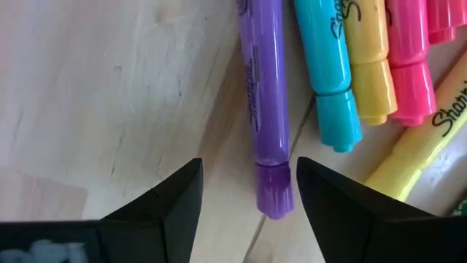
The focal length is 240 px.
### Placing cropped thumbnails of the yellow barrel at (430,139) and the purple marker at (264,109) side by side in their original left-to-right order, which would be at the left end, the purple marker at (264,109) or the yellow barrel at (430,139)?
The purple marker.

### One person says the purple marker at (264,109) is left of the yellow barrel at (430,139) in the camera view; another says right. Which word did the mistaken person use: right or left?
Right.

